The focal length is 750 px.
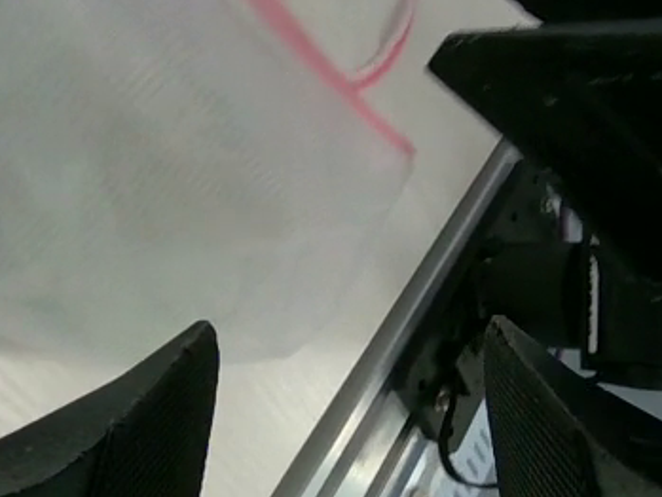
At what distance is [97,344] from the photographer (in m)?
0.27

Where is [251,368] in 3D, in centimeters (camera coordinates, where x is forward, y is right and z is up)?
(32.6, -3.4, -5.2)

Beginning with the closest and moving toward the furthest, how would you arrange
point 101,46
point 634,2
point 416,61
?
point 634,2
point 101,46
point 416,61

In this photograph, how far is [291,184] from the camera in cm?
34.4

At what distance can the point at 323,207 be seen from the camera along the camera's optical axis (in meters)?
0.36

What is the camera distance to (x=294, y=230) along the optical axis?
1.134 ft

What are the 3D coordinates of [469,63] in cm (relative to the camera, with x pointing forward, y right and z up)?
(18.1, 3.4, 4.5)

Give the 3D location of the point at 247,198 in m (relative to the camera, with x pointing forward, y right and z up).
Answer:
(0.325, -0.036, 0.022)

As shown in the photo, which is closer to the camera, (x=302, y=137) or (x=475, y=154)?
(x=302, y=137)

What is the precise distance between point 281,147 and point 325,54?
57 millimetres

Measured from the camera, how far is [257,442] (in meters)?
0.33

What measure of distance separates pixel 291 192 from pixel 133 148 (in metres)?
0.08

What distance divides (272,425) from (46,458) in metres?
0.26

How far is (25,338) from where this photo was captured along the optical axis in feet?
0.83

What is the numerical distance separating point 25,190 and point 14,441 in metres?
0.18

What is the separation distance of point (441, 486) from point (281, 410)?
0.14 m

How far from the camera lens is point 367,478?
1.246 ft

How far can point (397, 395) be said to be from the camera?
39.8 centimetres

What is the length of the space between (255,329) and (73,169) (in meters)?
0.11

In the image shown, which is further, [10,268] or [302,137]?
[302,137]

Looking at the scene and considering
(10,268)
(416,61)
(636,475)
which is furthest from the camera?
(416,61)

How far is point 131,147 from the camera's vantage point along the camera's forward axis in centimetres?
28.3

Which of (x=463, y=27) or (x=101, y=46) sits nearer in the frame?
(x=101, y=46)
